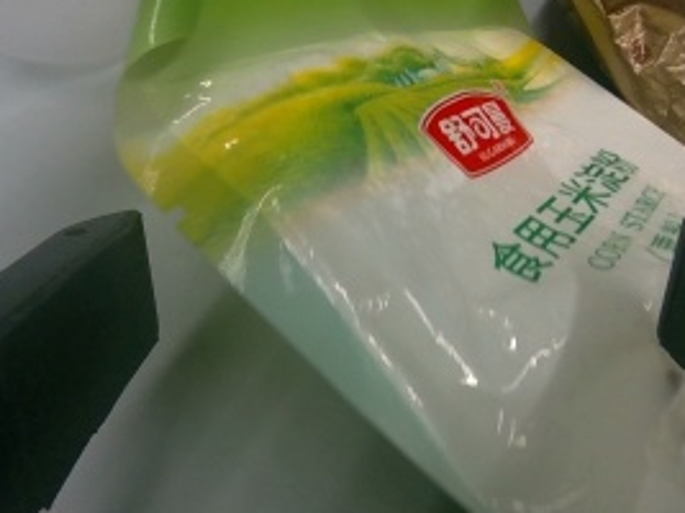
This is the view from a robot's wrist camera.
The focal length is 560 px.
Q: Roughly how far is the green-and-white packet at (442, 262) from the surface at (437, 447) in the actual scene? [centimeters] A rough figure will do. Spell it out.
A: Three centimetres.
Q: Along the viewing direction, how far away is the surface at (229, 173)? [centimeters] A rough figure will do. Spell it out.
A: Nine centimetres.
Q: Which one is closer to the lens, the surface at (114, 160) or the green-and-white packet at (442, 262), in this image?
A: The green-and-white packet at (442, 262).
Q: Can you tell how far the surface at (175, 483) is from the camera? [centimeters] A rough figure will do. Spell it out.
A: Ten centimetres.
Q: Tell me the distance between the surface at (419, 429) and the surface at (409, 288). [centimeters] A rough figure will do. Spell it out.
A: Two centimetres.
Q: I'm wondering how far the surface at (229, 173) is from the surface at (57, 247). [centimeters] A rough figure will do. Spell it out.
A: Three centimetres.
